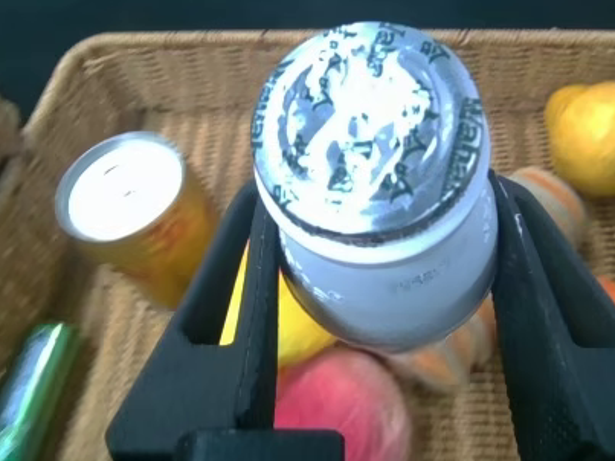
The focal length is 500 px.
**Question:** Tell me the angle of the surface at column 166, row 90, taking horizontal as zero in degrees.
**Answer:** ~72 degrees

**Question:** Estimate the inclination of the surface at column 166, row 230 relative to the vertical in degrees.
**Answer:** ~10 degrees

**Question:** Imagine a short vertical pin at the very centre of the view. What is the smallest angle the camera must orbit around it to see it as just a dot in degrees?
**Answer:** ~55 degrees

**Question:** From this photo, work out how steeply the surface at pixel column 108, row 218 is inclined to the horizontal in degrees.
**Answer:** ~26 degrees

